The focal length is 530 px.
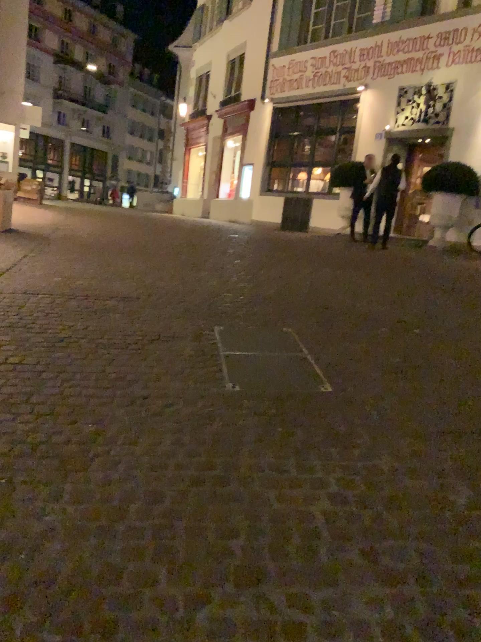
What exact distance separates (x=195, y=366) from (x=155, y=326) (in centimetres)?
87

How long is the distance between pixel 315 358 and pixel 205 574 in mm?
2147

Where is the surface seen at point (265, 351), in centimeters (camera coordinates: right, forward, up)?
(18, 378, -26)

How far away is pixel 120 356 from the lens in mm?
3508

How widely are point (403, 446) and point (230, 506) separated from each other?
99cm

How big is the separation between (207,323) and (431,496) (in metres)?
2.46

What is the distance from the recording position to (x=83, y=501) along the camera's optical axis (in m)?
2.04

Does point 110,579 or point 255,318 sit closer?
point 110,579

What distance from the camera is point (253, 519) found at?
2.00 m

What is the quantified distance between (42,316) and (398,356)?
2753 mm

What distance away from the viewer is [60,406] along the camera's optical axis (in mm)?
2781

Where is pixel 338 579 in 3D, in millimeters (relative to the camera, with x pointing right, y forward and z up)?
(319, 1727, -858)

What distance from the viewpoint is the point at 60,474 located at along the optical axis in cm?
220

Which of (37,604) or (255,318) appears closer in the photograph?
(37,604)

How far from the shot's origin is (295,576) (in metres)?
1.72

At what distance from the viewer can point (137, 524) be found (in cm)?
194

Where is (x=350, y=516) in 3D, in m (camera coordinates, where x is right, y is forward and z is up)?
(0.43, 2.04, -0.78)

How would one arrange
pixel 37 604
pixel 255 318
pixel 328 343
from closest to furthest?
pixel 37 604, pixel 328 343, pixel 255 318

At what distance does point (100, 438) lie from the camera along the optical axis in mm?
2488

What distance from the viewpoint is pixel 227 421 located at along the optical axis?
8.99ft

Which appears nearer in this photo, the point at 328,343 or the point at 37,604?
the point at 37,604

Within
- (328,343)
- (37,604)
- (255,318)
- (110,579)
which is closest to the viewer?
(37,604)

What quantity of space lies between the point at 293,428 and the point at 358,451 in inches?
13.7
